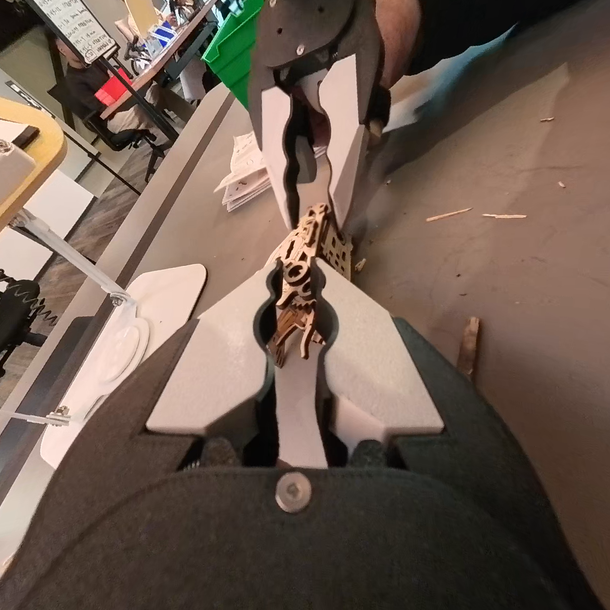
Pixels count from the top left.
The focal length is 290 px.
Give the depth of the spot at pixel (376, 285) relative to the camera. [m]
0.195 meters.
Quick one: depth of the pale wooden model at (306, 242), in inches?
6.8 inches.
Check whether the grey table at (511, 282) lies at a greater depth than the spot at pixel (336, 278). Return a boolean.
True
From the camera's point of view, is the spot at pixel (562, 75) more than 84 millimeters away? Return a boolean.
True
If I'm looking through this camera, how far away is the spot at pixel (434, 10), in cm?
20.2 centimeters.
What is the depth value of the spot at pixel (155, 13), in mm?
2025 millimeters.
